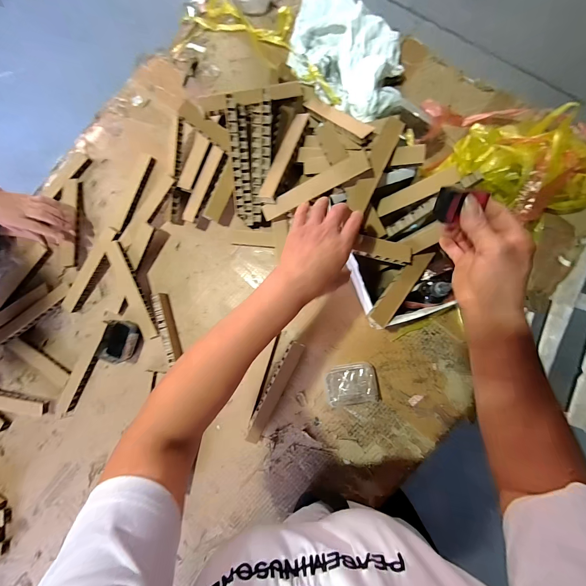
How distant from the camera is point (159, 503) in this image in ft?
0.71

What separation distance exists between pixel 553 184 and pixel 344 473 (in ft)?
1.89

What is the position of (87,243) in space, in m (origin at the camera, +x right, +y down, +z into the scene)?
(-0.454, -0.109, 0.613)

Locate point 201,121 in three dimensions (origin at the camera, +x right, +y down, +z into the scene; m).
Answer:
(-0.164, -0.308, 0.499)

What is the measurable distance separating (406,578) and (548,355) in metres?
1.12

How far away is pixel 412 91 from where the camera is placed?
0.55 m

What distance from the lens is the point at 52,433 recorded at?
558 mm

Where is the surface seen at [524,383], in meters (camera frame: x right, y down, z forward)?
(0.231, 0.090, 0.278)

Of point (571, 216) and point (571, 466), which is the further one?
point (571, 216)

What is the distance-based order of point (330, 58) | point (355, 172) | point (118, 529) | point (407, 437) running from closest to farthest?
point (118, 529) → point (355, 172) → point (407, 437) → point (330, 58)

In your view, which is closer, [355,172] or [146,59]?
[355,172]

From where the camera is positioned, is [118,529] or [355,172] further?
[355,172]

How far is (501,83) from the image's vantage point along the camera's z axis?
1174mm

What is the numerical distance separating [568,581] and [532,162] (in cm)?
46.9

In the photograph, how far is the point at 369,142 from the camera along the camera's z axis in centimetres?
47.5

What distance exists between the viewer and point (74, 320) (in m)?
0.59

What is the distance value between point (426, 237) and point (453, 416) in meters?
0.32

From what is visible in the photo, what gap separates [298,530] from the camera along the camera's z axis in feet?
0.90

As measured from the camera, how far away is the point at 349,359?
20.35 inches

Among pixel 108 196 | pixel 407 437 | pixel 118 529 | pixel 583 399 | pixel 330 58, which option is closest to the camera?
pixel 118 529

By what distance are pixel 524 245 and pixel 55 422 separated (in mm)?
823

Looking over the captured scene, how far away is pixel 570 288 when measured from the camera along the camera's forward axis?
961 mm

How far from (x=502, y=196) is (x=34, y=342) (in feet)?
3.00
